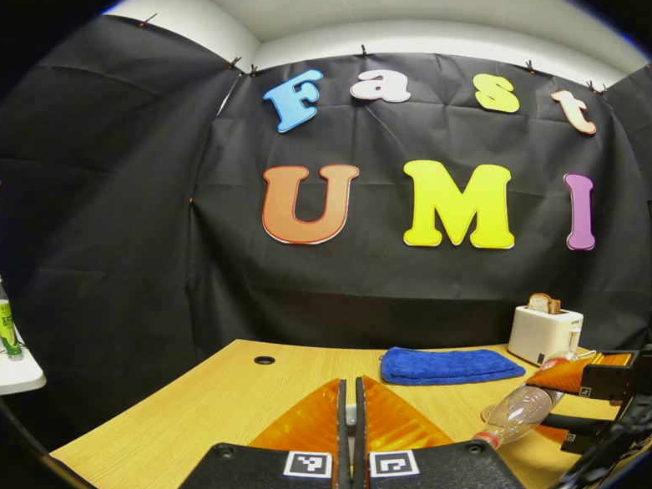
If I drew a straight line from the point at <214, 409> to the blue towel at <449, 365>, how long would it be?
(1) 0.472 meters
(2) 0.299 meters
(1) 0.472 meters
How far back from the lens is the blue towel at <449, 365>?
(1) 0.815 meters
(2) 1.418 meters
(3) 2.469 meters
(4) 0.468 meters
(4) 0.468 meters
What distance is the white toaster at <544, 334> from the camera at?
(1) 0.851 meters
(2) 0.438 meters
(2) 0.438 meters
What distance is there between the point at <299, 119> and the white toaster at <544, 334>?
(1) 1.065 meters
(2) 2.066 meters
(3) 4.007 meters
(1) 1.065 meters
